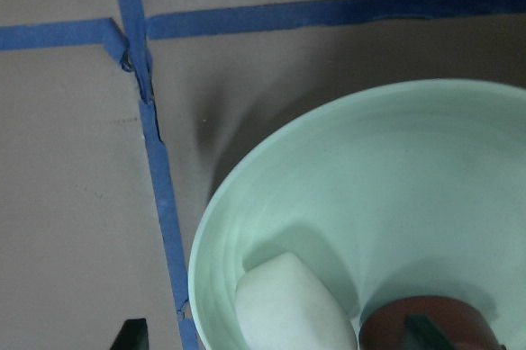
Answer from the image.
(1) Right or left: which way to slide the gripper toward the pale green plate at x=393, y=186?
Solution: right
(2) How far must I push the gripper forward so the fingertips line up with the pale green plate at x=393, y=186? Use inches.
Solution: 1.2 in
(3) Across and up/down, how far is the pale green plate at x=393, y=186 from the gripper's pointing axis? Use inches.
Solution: 2.2 in to the right; 2.0 in up
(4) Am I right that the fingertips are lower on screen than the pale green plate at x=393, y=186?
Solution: yes
